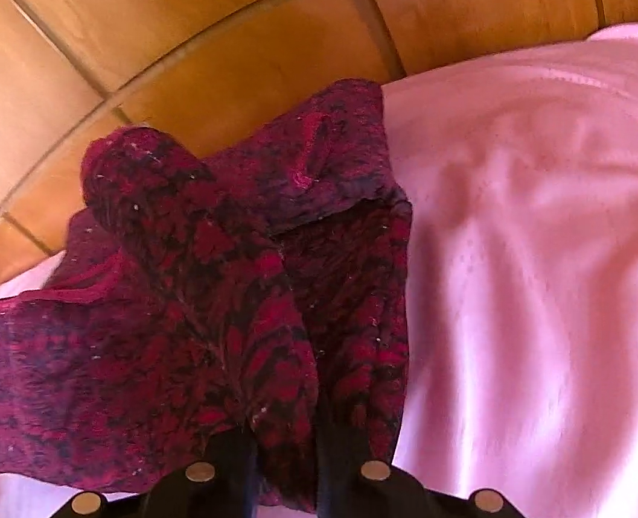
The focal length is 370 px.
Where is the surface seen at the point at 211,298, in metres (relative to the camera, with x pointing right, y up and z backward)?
(-0.034, -0.012, -0.113)

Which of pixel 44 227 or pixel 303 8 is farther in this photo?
pixel 44 227

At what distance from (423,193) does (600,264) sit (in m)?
0.123

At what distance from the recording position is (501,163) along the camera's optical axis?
0.234m

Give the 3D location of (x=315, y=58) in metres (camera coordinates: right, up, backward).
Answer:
(0.002, 0.287, -0.478)

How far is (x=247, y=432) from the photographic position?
3.66 inches

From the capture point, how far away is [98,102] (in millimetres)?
477

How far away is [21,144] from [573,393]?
0.780m

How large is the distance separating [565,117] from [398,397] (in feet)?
0.884

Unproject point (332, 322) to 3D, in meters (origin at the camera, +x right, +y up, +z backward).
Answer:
(0.007, -0.030, -0.175)

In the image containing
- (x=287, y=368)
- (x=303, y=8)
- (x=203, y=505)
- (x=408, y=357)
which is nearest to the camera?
(x=203, y=505)

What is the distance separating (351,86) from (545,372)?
0.253m

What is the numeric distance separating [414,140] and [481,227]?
13.3 cm

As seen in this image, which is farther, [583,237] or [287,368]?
[583,237]

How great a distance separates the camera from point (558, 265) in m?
0.168

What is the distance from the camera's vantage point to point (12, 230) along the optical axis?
0.615 metres

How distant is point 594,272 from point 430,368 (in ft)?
0.348

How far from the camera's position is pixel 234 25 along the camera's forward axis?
1.415 feet

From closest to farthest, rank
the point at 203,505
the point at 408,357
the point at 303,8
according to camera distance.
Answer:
the point at 203,505 → the point at 408,357 → the point at 303,8

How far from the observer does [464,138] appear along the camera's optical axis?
0.274 metres

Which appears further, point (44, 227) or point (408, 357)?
point (44, 227)

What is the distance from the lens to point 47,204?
591 mm

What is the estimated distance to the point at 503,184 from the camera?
8.61 inches
